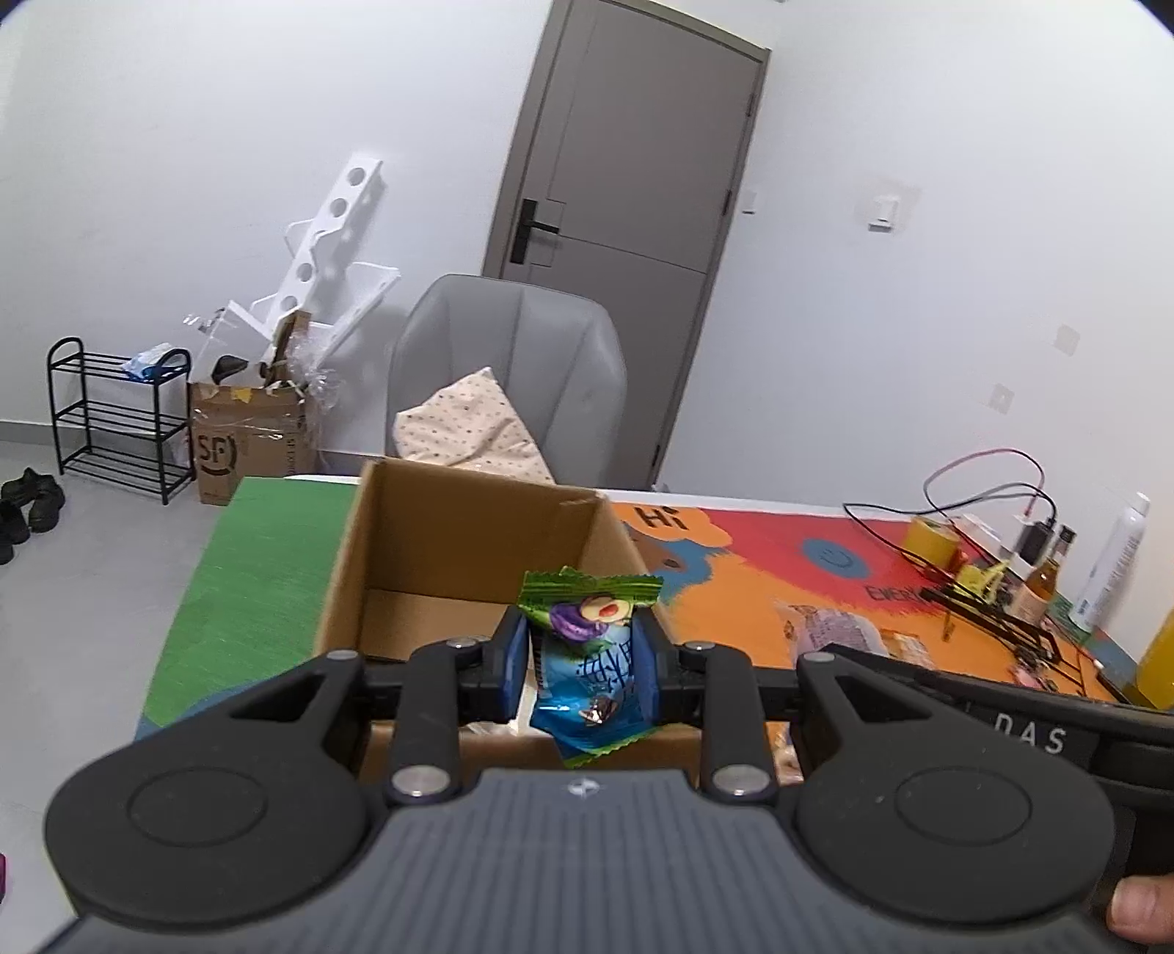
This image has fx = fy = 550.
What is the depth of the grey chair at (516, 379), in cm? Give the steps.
Real span ≈ 46.7 cm
Edges: (390, 357), (625, 398)
Apparent span = √((625 − 390)² + (398 − 357)²) = 239 px
Depth = focal length × real span / apparent span = 550 × 46.7 / 239 = 107.5 cm
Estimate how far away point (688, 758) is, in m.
0.186
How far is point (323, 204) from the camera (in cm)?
147.4
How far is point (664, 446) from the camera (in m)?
2.317
